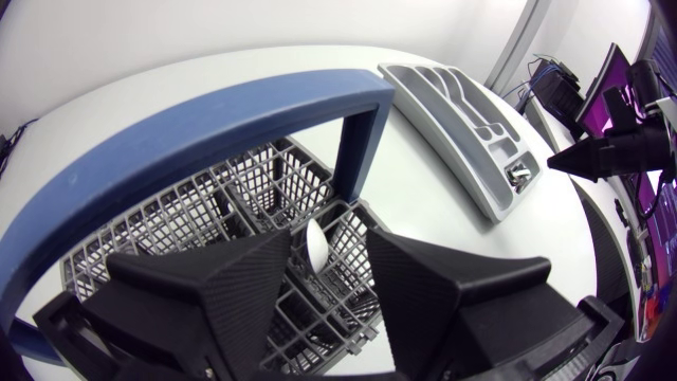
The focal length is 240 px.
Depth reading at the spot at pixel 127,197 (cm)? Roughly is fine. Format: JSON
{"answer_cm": 4}
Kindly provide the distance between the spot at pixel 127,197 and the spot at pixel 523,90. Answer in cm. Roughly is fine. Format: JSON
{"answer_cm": 161}
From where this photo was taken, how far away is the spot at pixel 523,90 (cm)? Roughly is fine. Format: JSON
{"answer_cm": 101}
